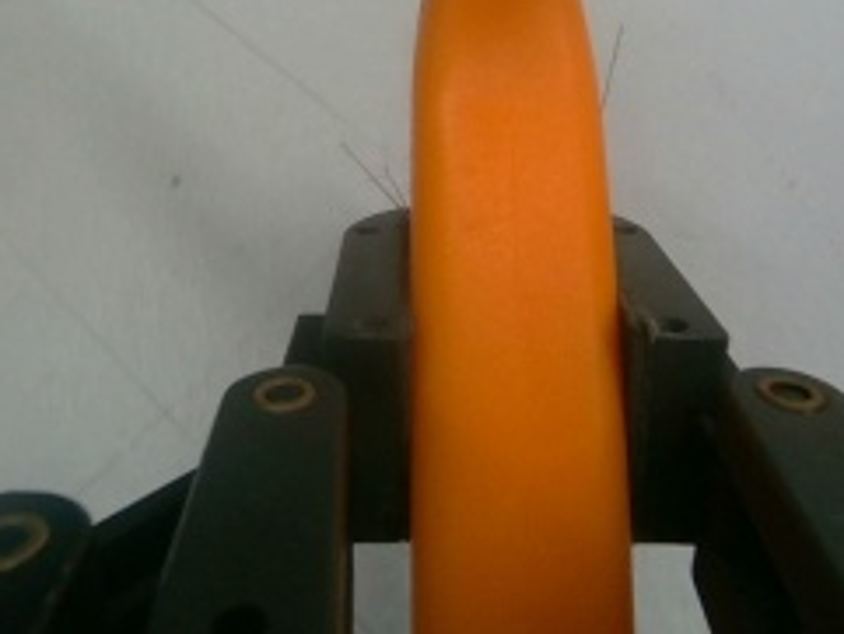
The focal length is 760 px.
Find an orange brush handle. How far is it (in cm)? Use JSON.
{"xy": [520, 422], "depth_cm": 7.7}
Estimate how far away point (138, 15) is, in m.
0.247
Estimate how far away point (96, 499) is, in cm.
18.4
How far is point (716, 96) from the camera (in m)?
0.231
